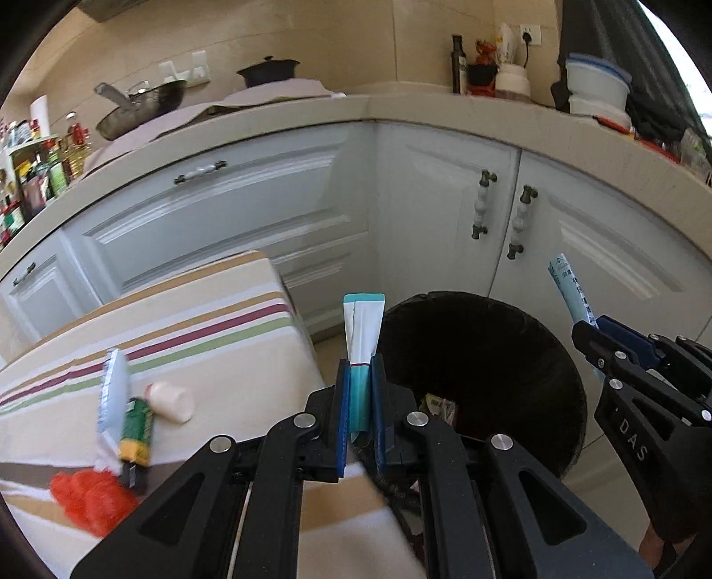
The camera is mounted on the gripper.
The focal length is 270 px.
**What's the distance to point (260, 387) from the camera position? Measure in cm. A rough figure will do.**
18 centimetres

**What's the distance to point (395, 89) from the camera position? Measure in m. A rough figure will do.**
0.59 metres

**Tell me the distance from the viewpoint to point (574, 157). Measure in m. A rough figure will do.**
0.20 metres

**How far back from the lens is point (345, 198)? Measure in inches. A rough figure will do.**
26 inches

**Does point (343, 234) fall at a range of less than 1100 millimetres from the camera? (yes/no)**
yes

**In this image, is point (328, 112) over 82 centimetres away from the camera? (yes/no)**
no

